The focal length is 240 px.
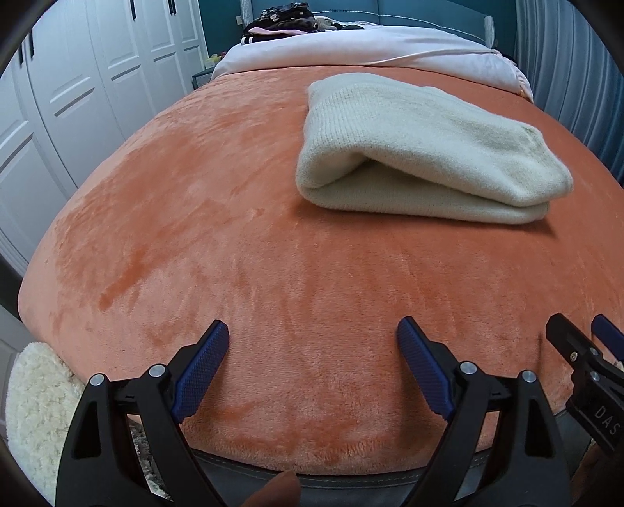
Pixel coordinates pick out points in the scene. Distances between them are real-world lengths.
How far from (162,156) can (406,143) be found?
1.063ft

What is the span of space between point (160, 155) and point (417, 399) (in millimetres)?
403

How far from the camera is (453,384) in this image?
0.203 ft

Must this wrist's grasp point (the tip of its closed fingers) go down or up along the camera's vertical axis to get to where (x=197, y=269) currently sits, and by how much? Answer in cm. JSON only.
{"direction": "up", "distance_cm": 2.6}

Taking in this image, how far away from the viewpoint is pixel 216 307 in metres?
0.128

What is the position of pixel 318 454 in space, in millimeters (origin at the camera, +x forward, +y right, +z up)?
(80, 4, -89)

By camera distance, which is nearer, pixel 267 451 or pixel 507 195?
pixel 267 451

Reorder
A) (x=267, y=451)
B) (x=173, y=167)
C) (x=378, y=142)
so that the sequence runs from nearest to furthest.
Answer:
(x=267, y=451), (x=378, y=142), (x=173, y=167)

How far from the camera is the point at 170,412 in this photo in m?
0.051

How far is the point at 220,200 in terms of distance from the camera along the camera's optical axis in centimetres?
19.1

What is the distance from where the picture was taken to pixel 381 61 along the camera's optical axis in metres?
0.701

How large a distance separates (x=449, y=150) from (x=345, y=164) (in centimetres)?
7.6

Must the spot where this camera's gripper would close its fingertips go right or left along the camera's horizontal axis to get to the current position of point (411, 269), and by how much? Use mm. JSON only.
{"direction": "right", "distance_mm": 61}

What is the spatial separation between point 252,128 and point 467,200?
0.281m

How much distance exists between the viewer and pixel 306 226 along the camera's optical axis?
16.2cm

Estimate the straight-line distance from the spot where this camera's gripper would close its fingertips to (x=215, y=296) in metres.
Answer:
0.056

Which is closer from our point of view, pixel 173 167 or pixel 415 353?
pixel 415 353

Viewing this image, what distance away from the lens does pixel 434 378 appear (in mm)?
68

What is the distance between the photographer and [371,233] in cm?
15.4

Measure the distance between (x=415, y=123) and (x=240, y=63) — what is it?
0.954 metres

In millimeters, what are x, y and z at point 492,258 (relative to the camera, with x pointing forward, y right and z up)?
(134, 129, -2)

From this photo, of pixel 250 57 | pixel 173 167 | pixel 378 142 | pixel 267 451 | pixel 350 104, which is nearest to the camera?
pixel 267 451

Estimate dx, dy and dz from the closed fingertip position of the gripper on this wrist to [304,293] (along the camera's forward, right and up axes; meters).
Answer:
(0.000, -0.003, 0.014)

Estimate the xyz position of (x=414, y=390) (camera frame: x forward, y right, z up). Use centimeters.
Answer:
(9.3, 4.9, -6.4)

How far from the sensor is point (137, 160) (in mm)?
298

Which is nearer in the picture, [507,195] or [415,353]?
[415,353]

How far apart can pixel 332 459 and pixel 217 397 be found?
62 mm
